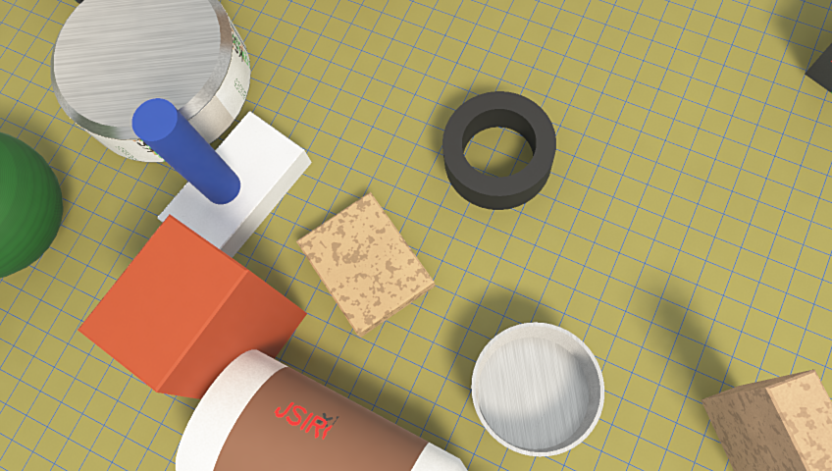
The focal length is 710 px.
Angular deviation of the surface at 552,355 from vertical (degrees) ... 90
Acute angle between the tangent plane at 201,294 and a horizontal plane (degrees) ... 0
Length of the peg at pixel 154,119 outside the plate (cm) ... 6.9
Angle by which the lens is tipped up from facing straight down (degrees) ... 17
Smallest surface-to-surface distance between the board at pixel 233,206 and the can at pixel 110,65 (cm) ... 0.9
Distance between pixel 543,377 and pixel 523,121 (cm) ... 11.1
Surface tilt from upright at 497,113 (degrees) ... 2
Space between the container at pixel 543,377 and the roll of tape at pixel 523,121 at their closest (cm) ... 5.6
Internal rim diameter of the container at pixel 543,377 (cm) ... 4.6
